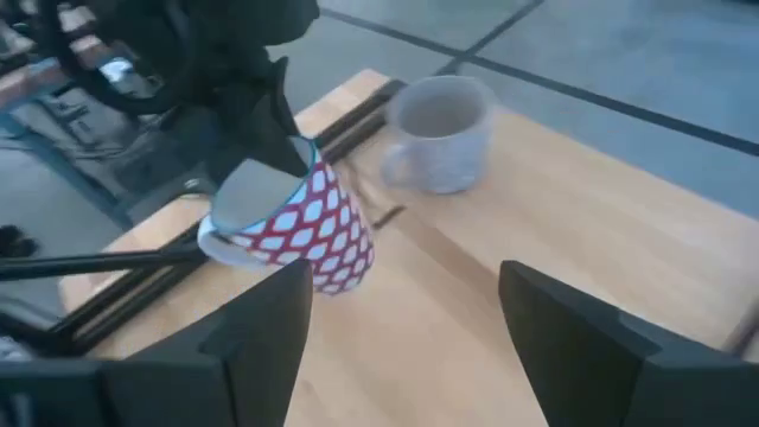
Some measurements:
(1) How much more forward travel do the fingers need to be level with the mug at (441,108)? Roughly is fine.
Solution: 35 cm
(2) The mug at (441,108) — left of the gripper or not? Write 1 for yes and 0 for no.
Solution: 0
